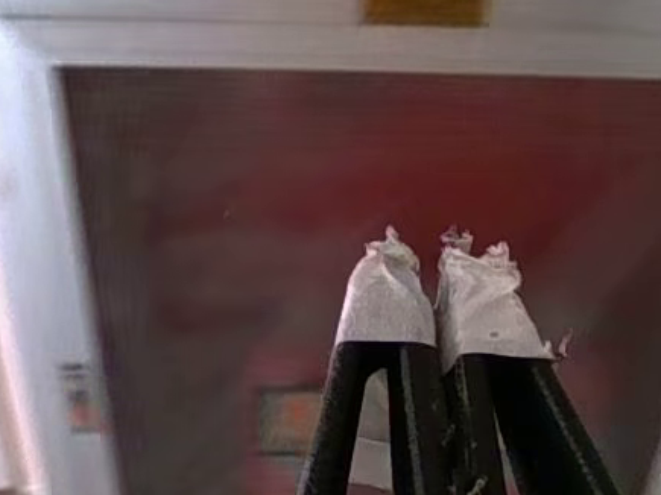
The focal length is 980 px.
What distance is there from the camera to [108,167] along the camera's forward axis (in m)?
0.809

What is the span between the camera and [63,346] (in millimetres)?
908

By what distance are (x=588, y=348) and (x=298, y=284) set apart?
28.0 cm

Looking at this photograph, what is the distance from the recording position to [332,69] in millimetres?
764

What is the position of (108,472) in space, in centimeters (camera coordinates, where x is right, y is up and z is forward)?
(-22.8, -23.2, 99.5)

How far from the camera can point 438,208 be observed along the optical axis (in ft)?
2.730

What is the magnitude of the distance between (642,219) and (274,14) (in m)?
0.354

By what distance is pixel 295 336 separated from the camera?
905 mm

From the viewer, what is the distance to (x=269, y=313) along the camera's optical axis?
892 millimetres

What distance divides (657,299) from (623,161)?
0.150m

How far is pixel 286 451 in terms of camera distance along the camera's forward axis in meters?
0.992

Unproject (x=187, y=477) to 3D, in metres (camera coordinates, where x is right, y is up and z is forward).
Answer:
(-0.149, -0.240, 1.005)

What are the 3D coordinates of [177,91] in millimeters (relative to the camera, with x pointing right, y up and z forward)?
(-119, 119, 775)

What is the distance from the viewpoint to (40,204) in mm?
828

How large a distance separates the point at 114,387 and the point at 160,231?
18.6 cm

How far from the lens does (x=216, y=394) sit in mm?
942

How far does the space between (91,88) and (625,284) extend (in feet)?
1.588

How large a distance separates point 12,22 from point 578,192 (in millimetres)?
465
